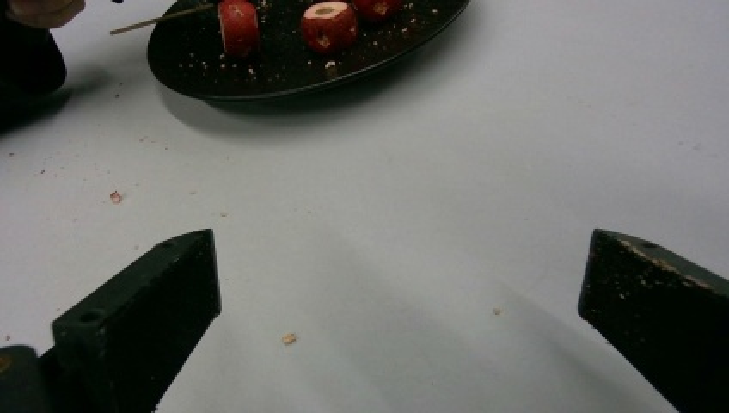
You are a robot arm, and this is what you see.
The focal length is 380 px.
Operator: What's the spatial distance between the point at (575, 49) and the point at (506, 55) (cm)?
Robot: 3.3 centimetres.
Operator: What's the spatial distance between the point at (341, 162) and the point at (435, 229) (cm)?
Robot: 5.7 centimetres.
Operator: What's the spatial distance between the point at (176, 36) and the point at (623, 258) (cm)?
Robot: 27.0 centimetres.
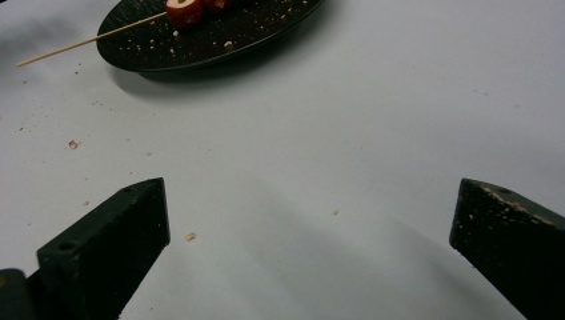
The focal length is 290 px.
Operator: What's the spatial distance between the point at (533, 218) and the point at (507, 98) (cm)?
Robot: 11.3 centimetres.
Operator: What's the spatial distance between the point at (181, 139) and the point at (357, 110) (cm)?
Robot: 10.7 centimetres.
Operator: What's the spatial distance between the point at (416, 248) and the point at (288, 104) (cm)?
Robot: 10.6 centimetres.
